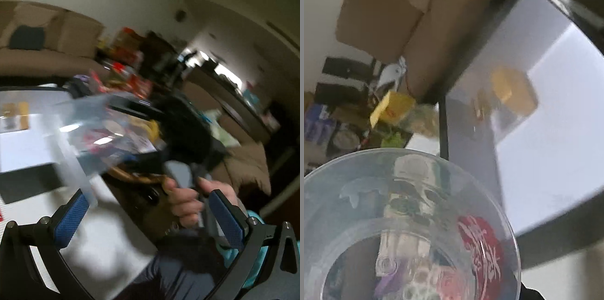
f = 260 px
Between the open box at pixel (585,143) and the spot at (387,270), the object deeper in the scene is the open box at pixel (585,143).
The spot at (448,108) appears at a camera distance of 49.4 centimetres.
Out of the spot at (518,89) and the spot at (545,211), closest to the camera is the spot at (545,211).
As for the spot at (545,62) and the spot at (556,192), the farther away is the spot at (545,62).
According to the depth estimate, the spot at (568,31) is 37.1 centimetres from the camera.
